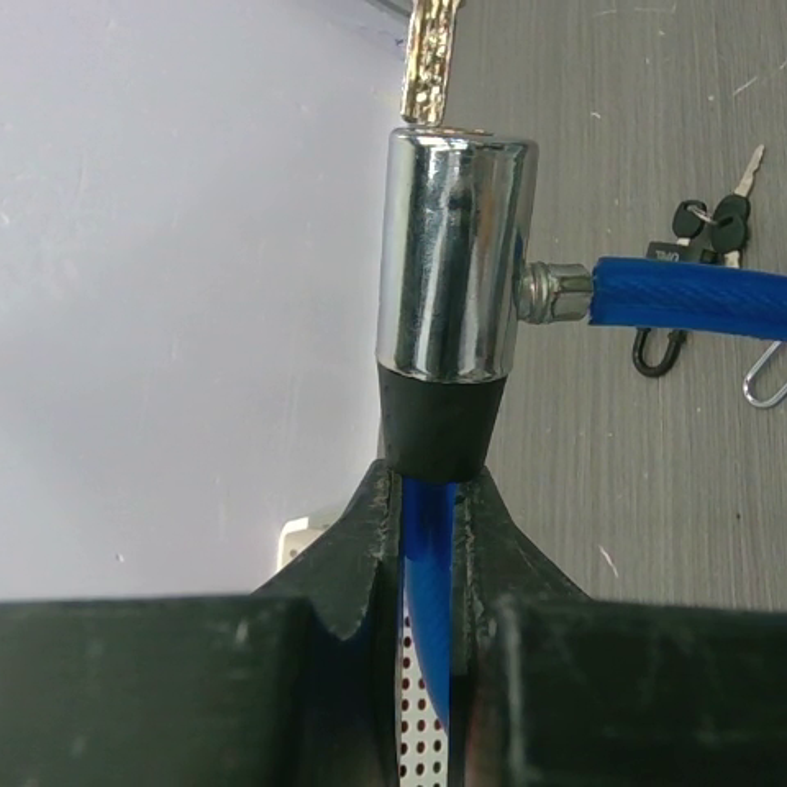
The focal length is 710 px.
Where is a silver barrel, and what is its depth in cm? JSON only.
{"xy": [459, 189], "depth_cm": 10.6}
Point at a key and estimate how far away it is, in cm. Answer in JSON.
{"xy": [425, 90], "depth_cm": 11.5}
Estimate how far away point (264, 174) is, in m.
0.77
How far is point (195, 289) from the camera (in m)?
0.71
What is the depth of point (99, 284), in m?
0.66
